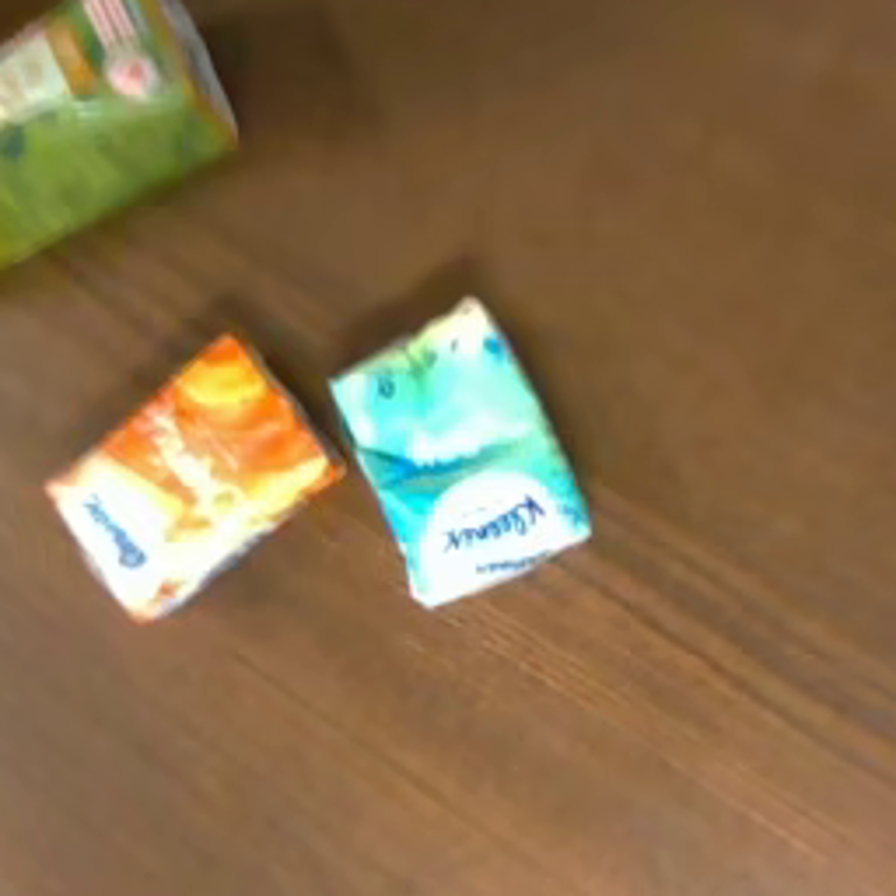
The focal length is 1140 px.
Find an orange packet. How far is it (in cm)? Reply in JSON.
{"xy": [190, 481], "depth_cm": 32.9}
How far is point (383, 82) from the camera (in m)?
0.38
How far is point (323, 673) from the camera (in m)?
0.34
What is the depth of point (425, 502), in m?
0.32
